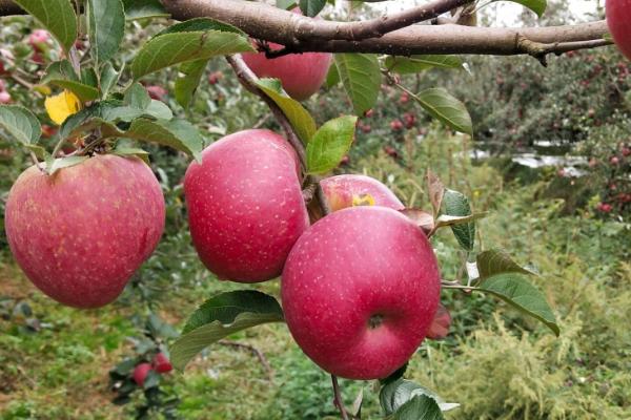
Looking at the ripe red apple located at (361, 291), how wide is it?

About 8 centimeters, judging by the image.

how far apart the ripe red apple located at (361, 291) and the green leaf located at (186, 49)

Somewhere around 15 centimeters.

